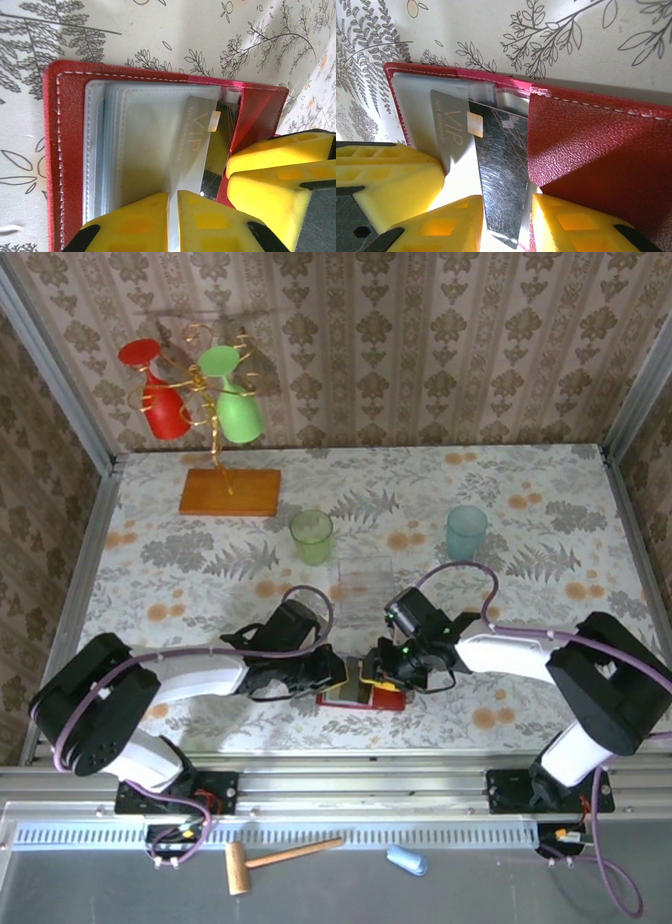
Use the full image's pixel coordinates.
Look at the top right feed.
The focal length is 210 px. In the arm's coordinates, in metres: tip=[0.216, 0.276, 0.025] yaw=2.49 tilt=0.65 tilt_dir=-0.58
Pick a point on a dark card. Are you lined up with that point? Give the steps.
Dark card: at (501, 168)
Where the gripper would land, going straight down: (515, 196)
Gap right in the image ≈ -0.008 m
Gap up in the image ≈ 0.013 m
Image right, in the arm's axes = (cos(yaw), sin(yaw)) = (cos(2.49), sin(2.49)) = (-0.795, 0.606)
Image up, in the arm's axes = (-sin(yaw), cos(yaw)) = (-0.606, -0.795)
Move = gap right · image right + gap up · image up = -0.008 · (-0.795, 0.606) + 0.013 · (-0.606, -0.795) = (-0.002, -0.015) m
Target = tip + move = (0.216, 0.276) + (-0.002, -0.015) = (0.214, 0.261) m
Distance to move = √((-0.002)² + (-0.015)²) = 0.015 m
Lined up (within 0.02 m)? 0.015 < 0.02, so yes
